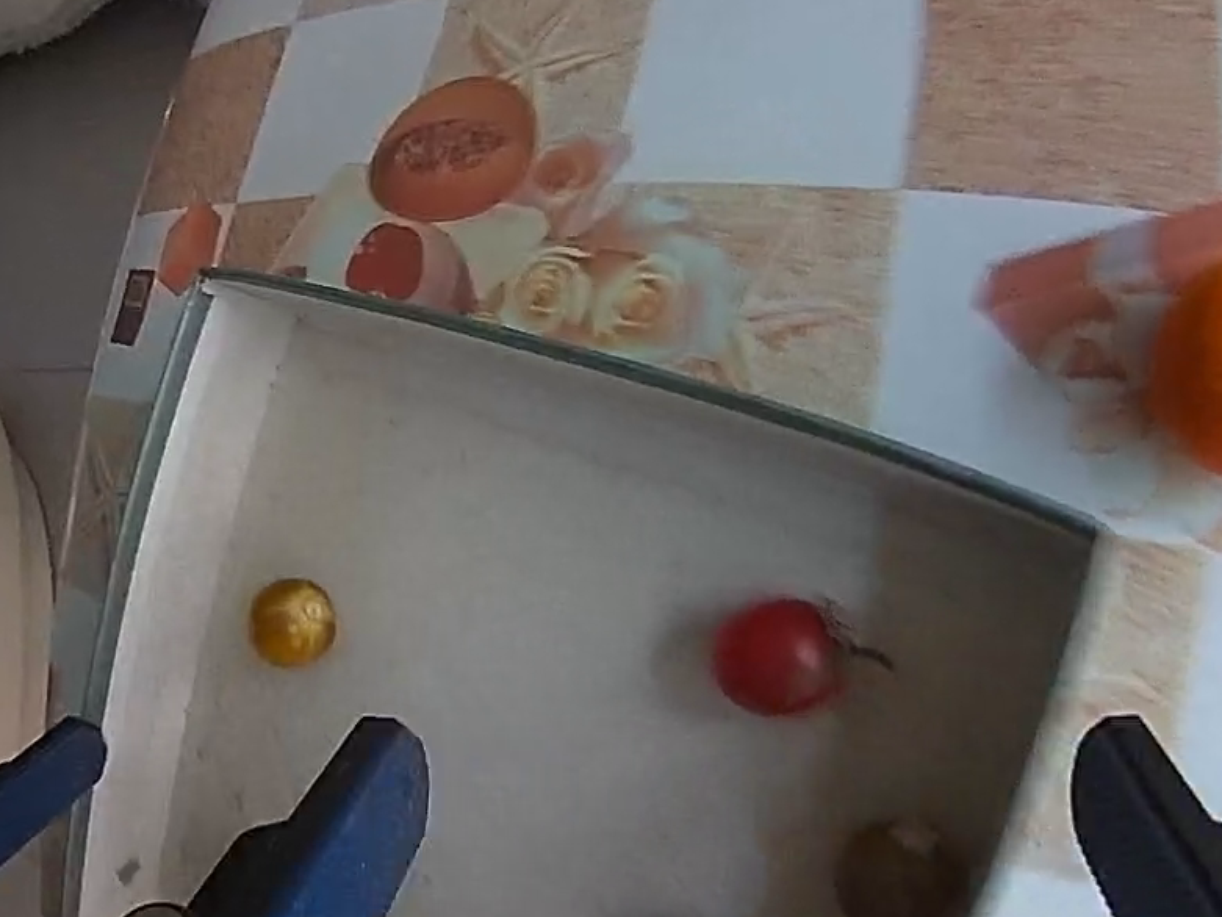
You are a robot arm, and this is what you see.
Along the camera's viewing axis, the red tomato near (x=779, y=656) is 16 centimetres out.
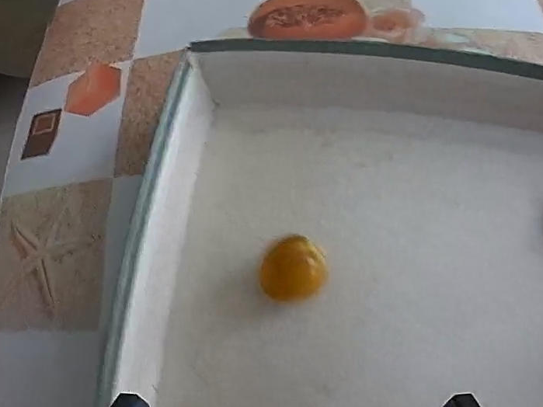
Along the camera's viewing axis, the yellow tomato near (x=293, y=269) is 15 centimetres out.
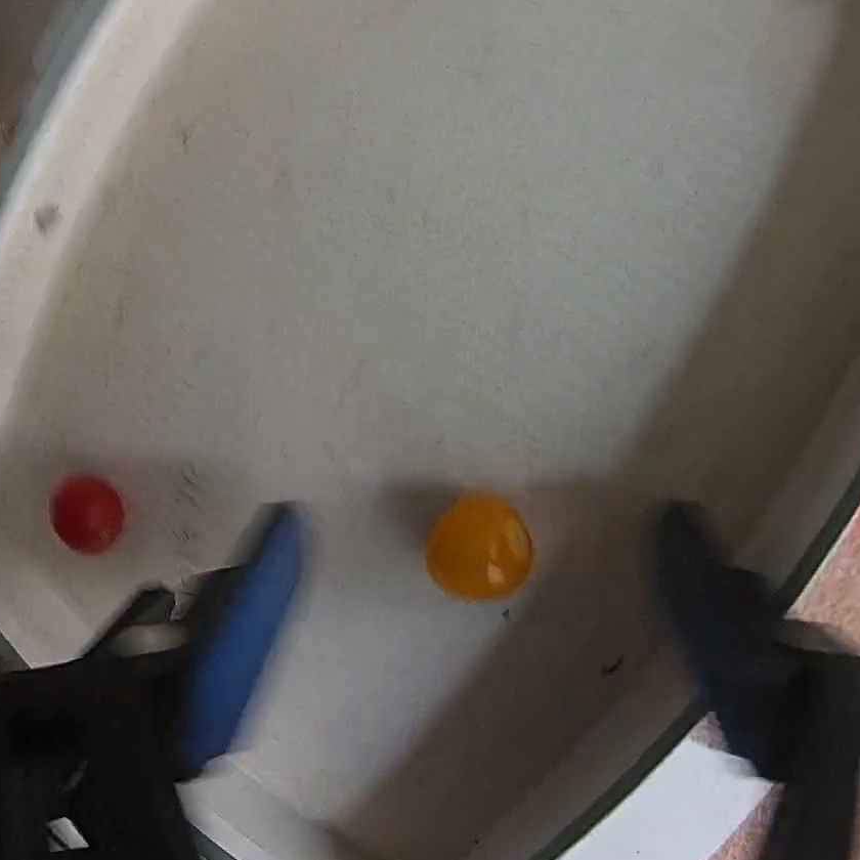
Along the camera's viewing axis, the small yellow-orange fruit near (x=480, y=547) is 12 centimetres out.
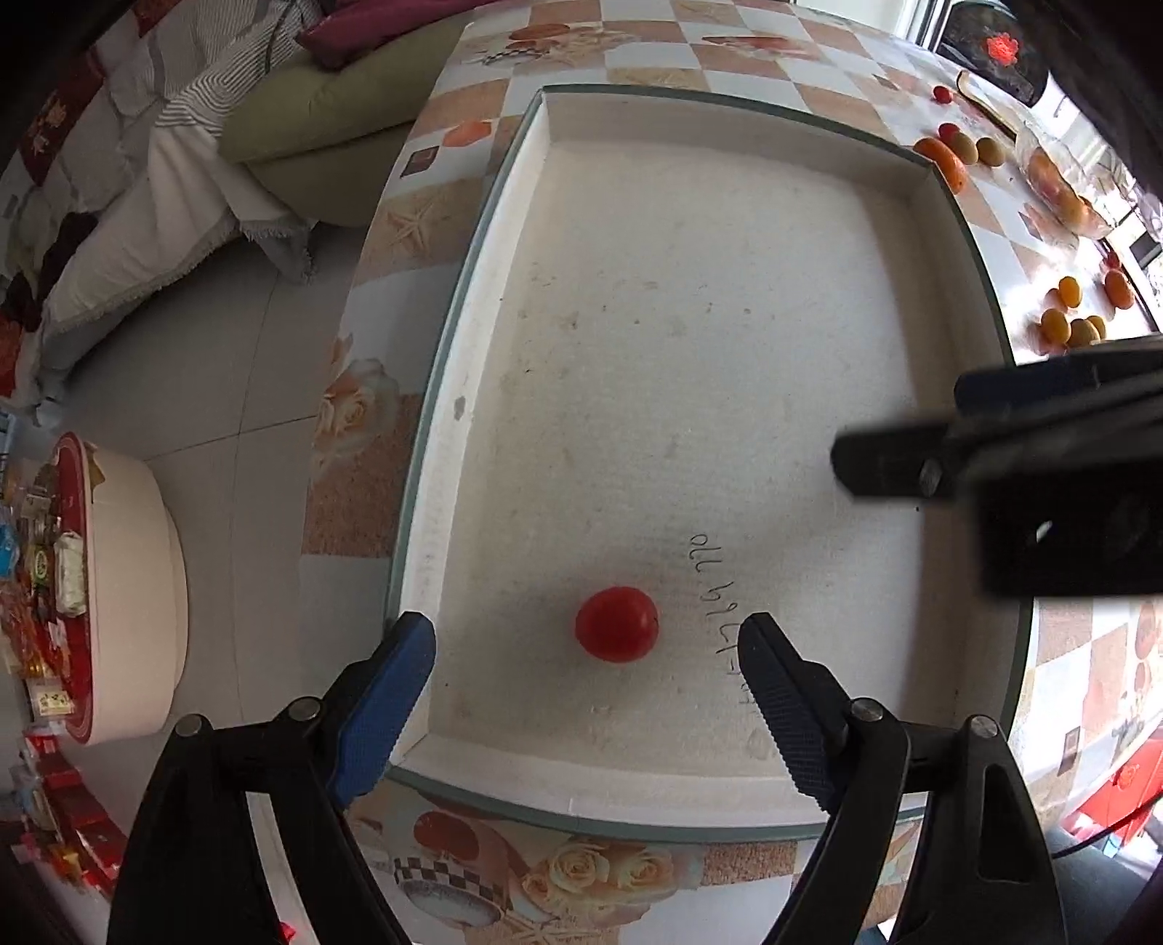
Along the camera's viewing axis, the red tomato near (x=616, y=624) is 13 centimetres out.
